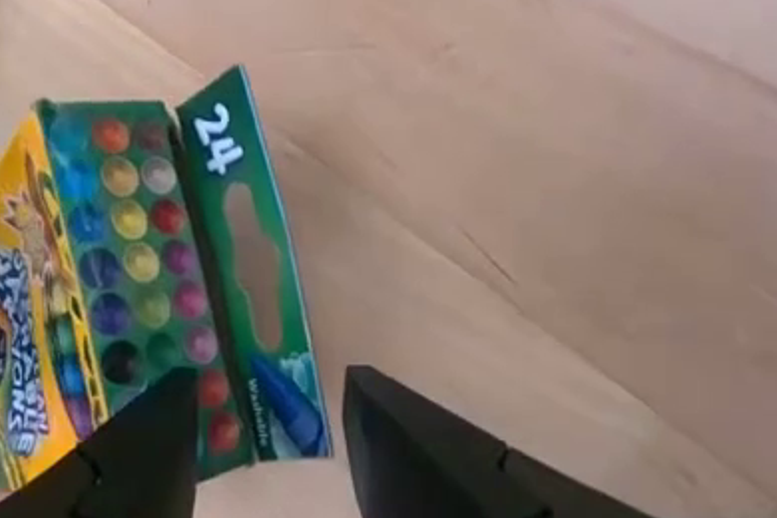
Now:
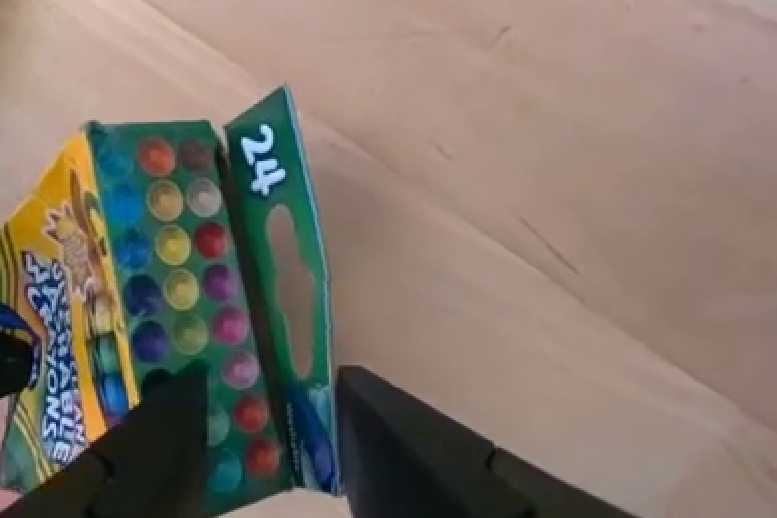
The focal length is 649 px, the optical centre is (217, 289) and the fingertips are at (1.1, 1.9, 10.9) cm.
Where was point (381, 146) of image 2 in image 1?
[327, 150]
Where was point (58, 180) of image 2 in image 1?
[14, 163]
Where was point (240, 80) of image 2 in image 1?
[193, 80]
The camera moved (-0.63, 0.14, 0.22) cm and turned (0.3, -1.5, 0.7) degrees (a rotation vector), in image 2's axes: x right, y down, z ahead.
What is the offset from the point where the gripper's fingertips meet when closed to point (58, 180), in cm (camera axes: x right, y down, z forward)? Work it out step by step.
Match in image 1: (14, 163)
Lens distortion: small
Corrected for the turn = (14, 163) rotated by (-0.3, 1.5, -0.7) degrees = (31, 170)
Parallax in x = 31 - 58 = -27 px
Pixels from centre = 31 - 217 = -186 px
Depth = (focal length × move right - pixels from centre × move ahead) / parallax = (649 × (-0.63) - (-186) × 0.22) / (-27) = (-408.87 - (-40.92)) / (-27) = -367.95 / (-27) = 13.6 cm
Right of the camera = (x - centre x) × depth / focal length = (58 - 217) × 13.6 / 649 = -3.3 cm
Down from the camera = (y - centre y) × depth / focal length = (180 - 289) × 13.6 / 649 = -2.3 cm
Offset = (right, down, depth) - fingertips = (-3.3, -2.3, 13.6) - (1.1, 1.9, 10.9) = (-4.4, -4.2, 2.7) cm
Between the fingers? no
